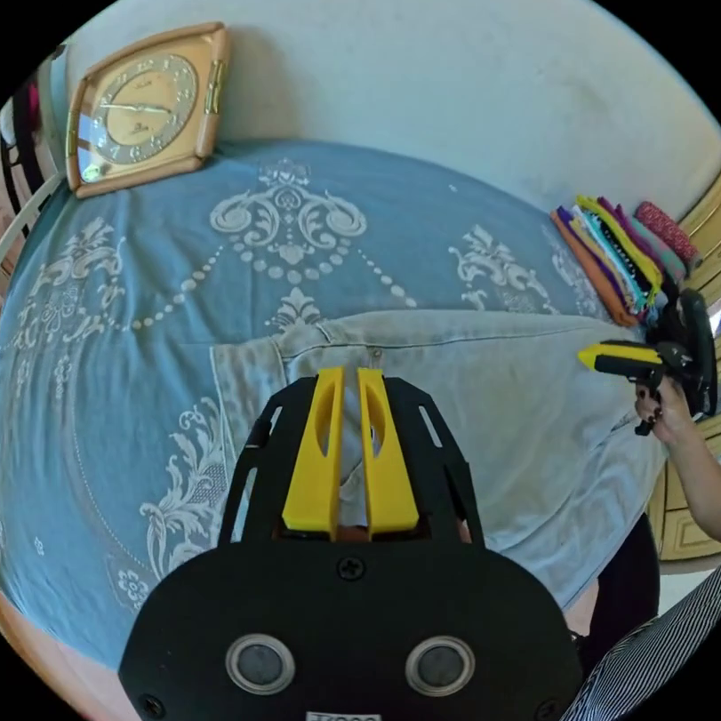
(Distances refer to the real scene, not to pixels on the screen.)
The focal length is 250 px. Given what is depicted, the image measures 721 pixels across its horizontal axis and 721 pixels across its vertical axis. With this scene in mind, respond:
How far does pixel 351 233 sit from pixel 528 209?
32.21 inches

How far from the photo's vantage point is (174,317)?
0.900 feet

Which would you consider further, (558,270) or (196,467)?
(558,270)

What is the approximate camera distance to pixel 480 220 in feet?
1.822

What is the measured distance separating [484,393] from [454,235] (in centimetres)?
35.5

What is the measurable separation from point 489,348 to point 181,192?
25.68 inches

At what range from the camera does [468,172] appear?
675 mm

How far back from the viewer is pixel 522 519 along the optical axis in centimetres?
24.1

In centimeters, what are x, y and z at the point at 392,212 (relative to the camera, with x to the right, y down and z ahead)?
(6.7, -30.5, 46.6)

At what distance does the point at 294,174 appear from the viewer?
0.452m

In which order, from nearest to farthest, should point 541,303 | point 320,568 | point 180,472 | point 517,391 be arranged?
point 320,568, point 180,472, point 517,391, point 541,303

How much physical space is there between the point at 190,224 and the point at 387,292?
361 millimetres

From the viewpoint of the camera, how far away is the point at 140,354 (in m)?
0.244

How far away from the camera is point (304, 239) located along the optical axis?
0.379m

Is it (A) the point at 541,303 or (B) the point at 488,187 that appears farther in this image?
(B) the point at 488,187

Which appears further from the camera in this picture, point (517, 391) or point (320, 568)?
point (517, 391)

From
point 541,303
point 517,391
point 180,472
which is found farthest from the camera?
point 541,303

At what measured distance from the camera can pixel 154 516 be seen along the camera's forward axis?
0.588 ft

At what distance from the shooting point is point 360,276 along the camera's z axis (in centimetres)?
37.3

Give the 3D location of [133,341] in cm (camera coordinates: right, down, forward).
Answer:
(-29.6, -3.1, 24.6)

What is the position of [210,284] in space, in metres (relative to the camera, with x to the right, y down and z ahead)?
(-0.209, -0.111, 0.306)

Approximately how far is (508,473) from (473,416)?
0.093 meters

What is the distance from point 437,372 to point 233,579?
31.1cm
